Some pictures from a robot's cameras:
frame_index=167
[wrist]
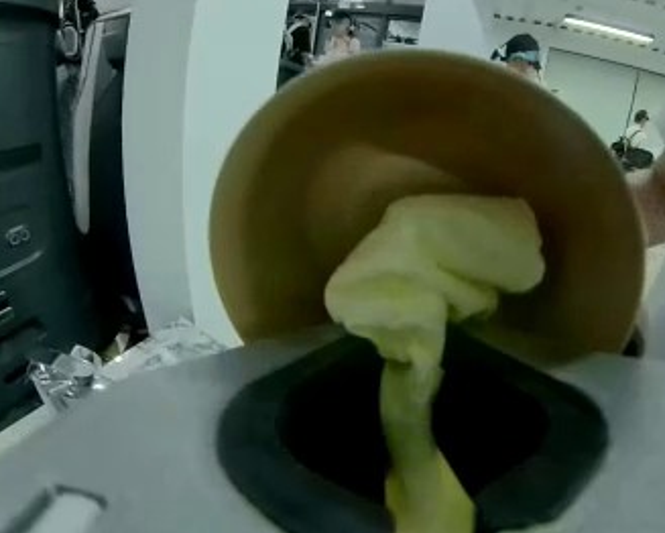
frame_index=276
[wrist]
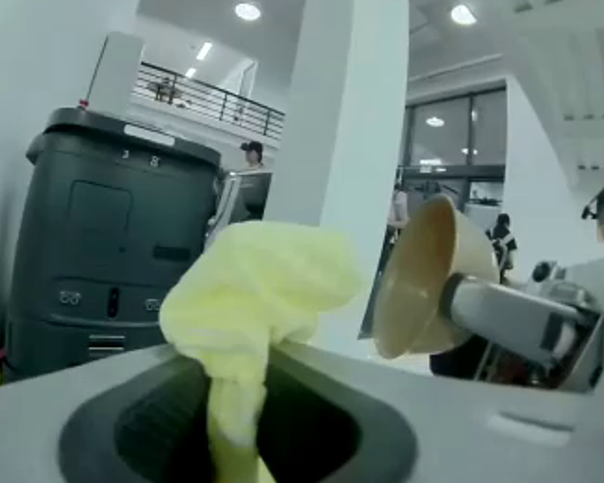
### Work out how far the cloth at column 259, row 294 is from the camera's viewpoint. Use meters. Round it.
0.10

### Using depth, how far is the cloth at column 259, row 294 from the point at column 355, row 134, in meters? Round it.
0.56

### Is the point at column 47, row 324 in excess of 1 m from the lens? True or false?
false

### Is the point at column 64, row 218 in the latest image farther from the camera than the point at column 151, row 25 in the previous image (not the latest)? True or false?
true

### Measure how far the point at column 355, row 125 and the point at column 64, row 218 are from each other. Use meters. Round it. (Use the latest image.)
0.72

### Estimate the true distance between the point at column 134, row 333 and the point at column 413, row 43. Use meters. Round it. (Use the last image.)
6.65

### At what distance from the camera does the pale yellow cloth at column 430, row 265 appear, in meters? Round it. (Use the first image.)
0.09

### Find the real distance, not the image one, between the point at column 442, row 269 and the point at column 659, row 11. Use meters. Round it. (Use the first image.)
4.46

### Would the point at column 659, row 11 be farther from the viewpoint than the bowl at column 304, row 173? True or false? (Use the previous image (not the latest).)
true

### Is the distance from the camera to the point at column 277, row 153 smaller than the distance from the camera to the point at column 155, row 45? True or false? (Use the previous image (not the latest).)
true

